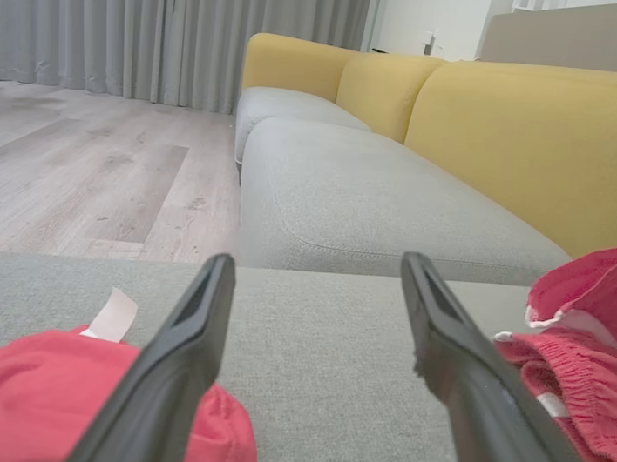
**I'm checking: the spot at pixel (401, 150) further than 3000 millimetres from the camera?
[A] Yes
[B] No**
B

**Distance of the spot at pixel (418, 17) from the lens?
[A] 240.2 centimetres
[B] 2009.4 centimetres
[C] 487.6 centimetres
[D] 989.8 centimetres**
A

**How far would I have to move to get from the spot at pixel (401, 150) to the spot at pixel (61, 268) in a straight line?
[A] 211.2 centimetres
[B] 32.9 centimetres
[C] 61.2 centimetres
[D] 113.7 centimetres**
D

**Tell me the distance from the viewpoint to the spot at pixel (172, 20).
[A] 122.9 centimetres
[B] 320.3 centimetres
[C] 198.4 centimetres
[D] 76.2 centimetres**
B

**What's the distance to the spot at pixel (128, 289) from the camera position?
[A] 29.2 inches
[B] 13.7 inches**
B

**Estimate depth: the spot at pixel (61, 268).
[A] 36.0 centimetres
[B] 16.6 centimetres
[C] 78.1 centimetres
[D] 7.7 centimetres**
A

